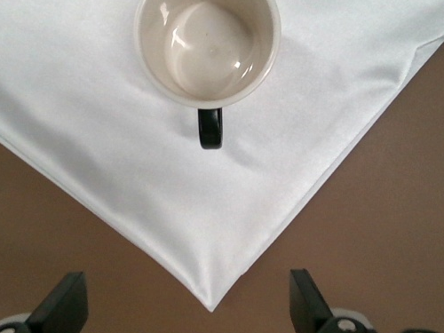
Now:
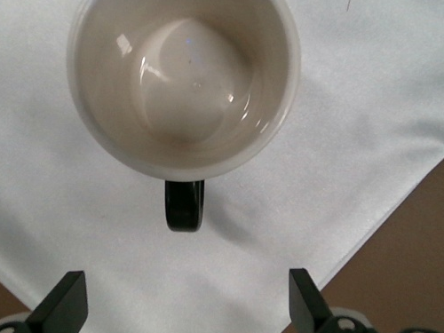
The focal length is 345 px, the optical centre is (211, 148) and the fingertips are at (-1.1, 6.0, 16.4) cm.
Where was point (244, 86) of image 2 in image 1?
[247, 50]
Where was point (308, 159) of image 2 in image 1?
[297, 101]
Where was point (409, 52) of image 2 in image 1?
[369, 17]
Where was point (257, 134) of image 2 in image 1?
[255, 78]
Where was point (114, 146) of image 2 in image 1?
[163, 91]
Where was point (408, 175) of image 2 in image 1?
[370, 107]
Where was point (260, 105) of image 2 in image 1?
[260, 63]
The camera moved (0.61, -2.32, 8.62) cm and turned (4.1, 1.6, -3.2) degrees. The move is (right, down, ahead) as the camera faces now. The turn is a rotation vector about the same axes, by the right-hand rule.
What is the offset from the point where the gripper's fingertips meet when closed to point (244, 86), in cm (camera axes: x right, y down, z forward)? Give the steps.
In image 1: (247, 50)
Lens distortion: small
Without the rotation = (247, 50) rotated by (-4.1, -1.6, 3.2) degrees = (241, 78)
Disparity in y = 78 − 86 = -8 px, too small to triangulate
Estimated depth ≈ 21.7 cm
Right of the camera = (x − centre x) × depth ÷ focal length = (244 − 211) × 21.7 ÷ 345 = 2.1 cm
Down from the camera = (y − centre y) × depth ÷ focal length = (86 − 148) × 21.7 ÷ 345 = -3.9 cm
From the fingertips = (right, down, depth) − fingertips = (2.1, -3.9, 21.7) − (-1.1, 6.0, 16.4) = (3.2, -9.9, 5.3) cm
Between the fingers? no
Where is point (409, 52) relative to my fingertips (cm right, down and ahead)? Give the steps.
In image 1: (369, 17)
Lens distortion: small
Without the rotation = (369, 17) rotated by (-4.1, -1.6, 3.2) degrees = (360, 54)
Disparity in x = 360 − 409 = -49 px
Pixels from centre = 360 − 211 = 149 px
Depth = (focal length × move right − pixels from centre × move ahead) ÷ disparity = (345 × 0.61 − 149 × 8.62) ÷ (-49) = (210.45 − 1284.38) ÷ (-49) = -1073.93 ÷ (-49) = 21.9 cm
Right of the camera ≈ 12.8 cm
Down from the camera ≈ -6.1 cm
From the fingertips = (right, down, depth) − fingertips = (12.8, -6.1, 21.9) − (-1.1, 6.0, 16.4) = (13.9, -12.1, 5.5) cm
Between the fingers? no
